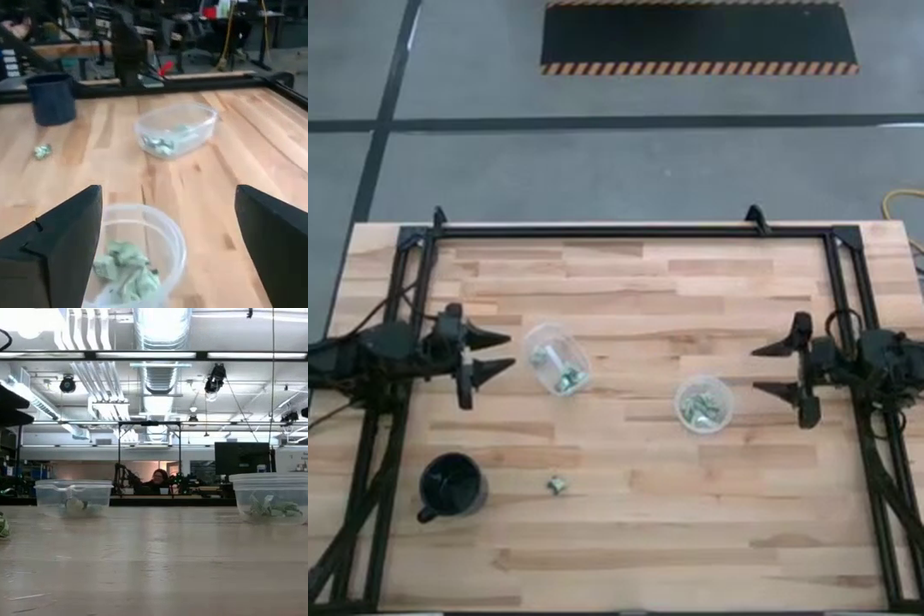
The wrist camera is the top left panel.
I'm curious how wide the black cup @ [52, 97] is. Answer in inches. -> Around 3.2 in.
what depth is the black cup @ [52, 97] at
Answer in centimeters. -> Around 54.2 cm.
